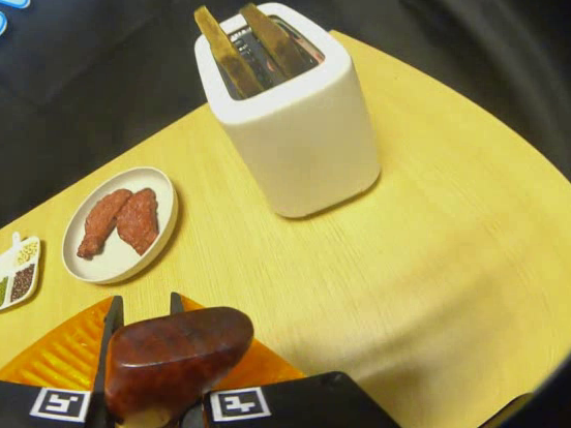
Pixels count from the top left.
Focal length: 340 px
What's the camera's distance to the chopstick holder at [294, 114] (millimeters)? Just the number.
224
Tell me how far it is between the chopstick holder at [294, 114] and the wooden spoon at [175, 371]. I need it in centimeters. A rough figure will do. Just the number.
20
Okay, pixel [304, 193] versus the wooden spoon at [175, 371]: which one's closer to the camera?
wooden spoon at [175, 371]
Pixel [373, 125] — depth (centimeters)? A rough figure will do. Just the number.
38
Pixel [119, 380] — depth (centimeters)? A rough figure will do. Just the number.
6
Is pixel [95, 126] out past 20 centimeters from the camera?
Yes
